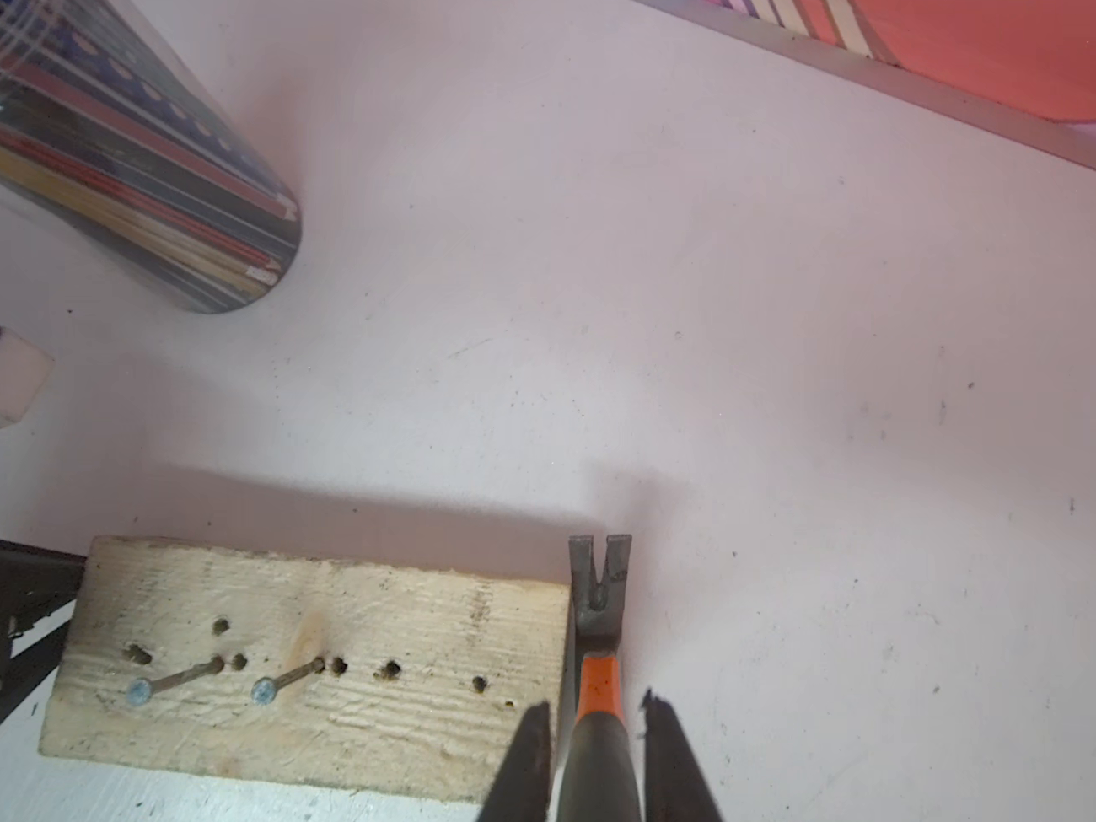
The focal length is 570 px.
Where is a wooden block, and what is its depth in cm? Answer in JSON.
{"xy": [409, 733], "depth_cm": 22.1}
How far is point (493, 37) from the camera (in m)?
0.339
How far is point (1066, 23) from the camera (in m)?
0.310
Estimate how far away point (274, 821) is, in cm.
25.0
